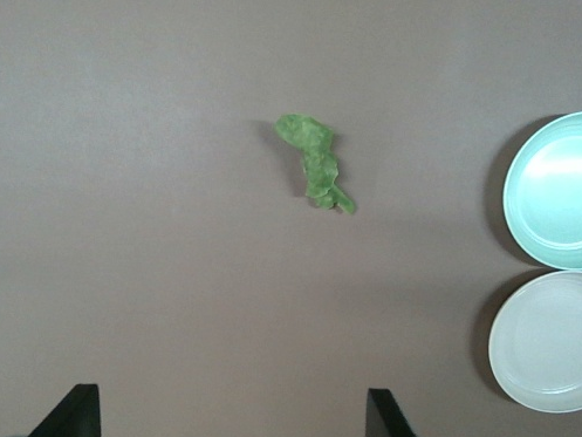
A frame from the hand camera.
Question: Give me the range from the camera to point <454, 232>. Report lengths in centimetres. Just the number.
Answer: 60.8

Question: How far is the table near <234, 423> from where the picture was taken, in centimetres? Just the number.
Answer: 62.6

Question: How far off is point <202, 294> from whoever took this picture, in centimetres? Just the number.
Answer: 60.3

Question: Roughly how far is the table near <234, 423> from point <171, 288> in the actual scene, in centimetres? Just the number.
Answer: 21.4

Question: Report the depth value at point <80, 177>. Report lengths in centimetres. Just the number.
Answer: 57.8

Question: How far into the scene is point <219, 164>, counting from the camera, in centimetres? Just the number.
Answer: 58.5

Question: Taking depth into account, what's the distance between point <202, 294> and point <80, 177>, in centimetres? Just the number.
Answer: 22.2

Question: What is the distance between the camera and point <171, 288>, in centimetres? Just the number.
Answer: 60.0

